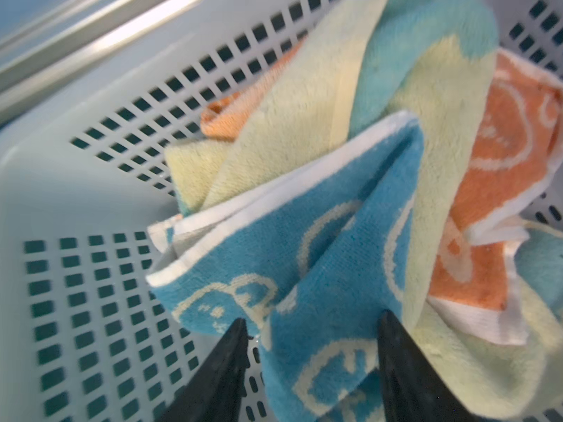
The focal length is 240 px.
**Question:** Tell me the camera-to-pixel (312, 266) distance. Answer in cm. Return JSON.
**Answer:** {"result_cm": 9.6}

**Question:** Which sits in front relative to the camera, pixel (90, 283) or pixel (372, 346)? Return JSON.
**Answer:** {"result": "pixel (372, 346)"}

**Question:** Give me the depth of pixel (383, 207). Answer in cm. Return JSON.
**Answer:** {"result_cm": 8.4}

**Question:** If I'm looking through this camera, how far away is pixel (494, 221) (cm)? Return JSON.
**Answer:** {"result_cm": 9.9}

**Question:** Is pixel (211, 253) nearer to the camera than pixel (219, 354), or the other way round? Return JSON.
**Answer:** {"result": "pixel (219, 354)"}

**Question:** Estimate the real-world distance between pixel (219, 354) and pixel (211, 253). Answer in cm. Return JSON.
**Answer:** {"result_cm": 3.7}

